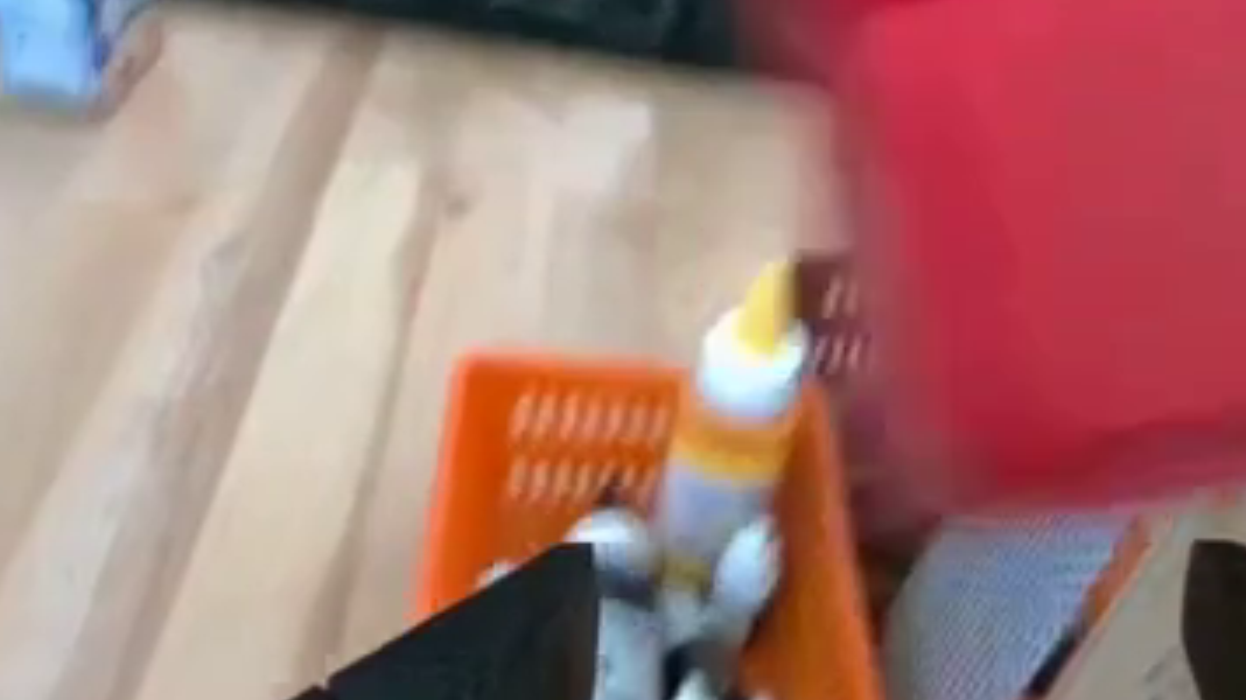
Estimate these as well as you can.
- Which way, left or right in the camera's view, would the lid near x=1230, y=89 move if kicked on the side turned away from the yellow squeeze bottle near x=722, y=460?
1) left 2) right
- 1
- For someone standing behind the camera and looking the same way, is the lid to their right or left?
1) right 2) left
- 1
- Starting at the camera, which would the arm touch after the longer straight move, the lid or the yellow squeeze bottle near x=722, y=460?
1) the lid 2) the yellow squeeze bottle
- 2
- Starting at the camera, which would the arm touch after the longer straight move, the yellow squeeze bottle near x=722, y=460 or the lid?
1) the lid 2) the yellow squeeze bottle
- 2
